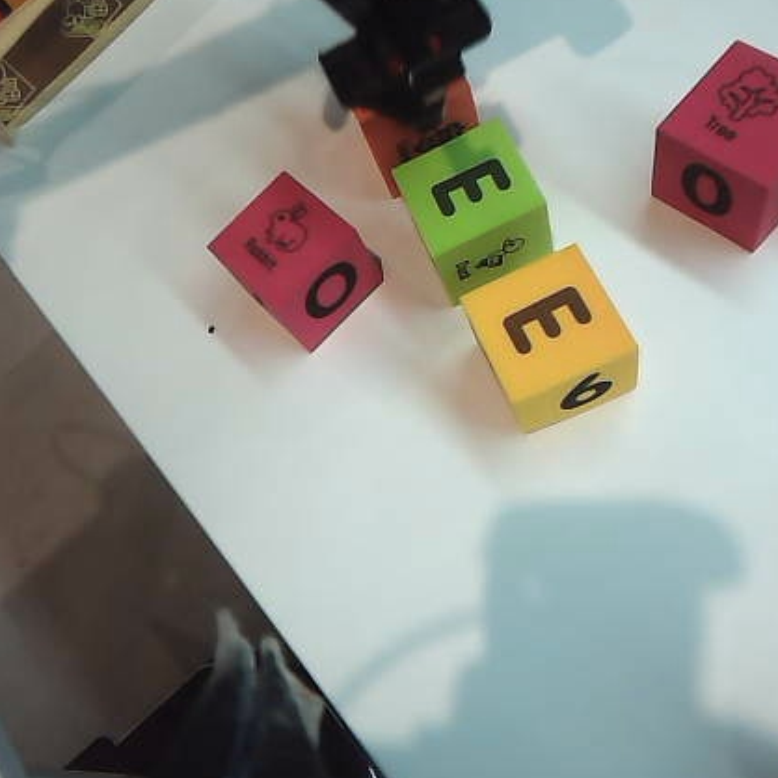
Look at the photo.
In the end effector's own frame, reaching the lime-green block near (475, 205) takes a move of 0.06 m right, 0.05 m down and 0.27 m forward.
